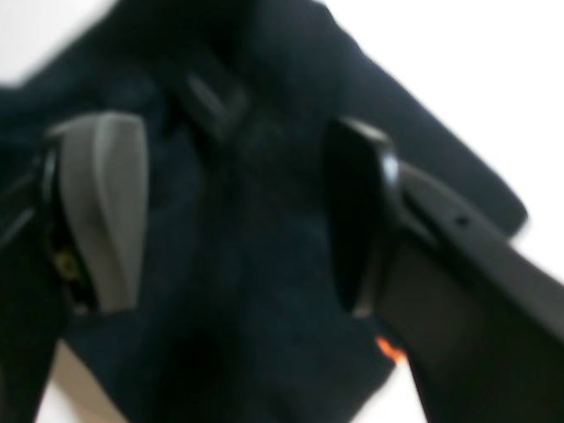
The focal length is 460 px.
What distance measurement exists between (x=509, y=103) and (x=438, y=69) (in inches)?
2.00

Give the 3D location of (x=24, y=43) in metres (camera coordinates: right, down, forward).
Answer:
(-0.122, -0.079, 0.201)

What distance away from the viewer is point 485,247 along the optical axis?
0.07 metres

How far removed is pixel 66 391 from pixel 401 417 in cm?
16.0

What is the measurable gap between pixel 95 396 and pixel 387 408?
140 mm

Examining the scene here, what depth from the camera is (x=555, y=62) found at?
305mm

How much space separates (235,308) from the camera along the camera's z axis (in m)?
0.19

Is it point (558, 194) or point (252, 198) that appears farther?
point (558, 194)

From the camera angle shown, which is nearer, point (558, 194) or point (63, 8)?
point (63, 8)

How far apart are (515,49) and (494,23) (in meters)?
0.02

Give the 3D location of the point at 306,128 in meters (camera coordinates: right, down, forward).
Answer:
(0.011, -0.040, 0.222)

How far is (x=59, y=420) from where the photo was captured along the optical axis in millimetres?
189

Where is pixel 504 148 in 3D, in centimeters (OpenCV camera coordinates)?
(12.9, -3.8, 28.3)

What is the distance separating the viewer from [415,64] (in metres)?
0.27

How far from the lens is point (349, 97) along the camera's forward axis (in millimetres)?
229

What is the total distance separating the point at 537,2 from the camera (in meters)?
0.31

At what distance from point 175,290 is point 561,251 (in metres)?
0.23

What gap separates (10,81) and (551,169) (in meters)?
0.30

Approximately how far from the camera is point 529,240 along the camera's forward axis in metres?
0.28

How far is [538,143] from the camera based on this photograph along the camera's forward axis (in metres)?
0.29
